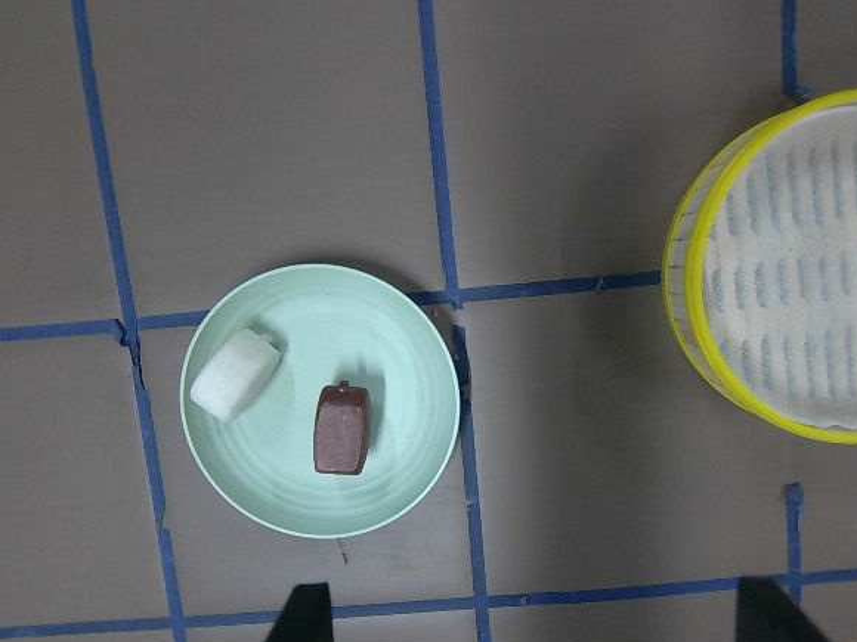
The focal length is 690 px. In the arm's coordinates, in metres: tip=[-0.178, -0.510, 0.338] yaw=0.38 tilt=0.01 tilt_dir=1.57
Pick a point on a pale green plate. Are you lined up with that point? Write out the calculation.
Pale green plate: pixel (340, 323)
Where the gripper would land: (496, 385)
Offset right in the picture ≈ -0.112 m
Offset up in the picture ≈ 0.048 m
Picture right, in the arm's axes = (cos(yaw), sin(yaw)) = (cos(0.38), sin(0.38)) = (0.929, 0.371)
Picture up, in the arm's axes = (-sin(yaw), cos(yaw)) = (-0.371, 0.929)
Move = offset right × picture right + offset up × picture up = -0.112 × (0.929, 0.371) + 0.048 × (-0.371, 0.929) = (-0.122, 0.003) m
Target = tip + move = (-0.178, -0.510) + (-0.122, 0.003) = (-0.300, -0.507) m
Length of the move = √((-0.122)² + 0.003²) = 0.122 m
Lined up (within 0.02 m)? 0.122 ≥ 0.02, so no
